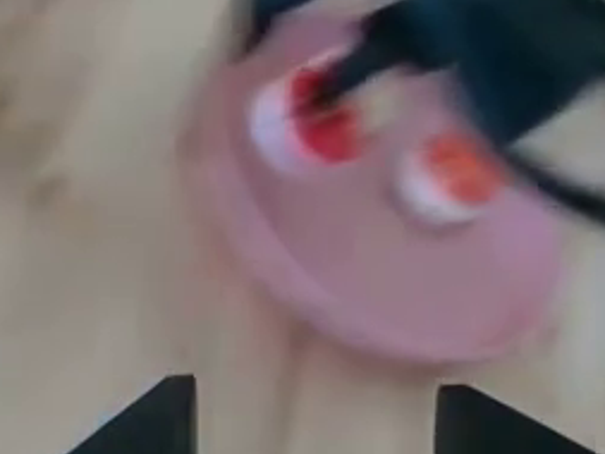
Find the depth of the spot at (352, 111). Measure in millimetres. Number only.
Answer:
365
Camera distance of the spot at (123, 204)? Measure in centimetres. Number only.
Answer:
31.4
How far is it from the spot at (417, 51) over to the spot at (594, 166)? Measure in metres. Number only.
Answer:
0.283
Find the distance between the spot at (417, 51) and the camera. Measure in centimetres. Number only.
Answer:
27.7
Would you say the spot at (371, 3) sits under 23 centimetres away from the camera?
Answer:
No
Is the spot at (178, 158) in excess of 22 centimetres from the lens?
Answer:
Yes
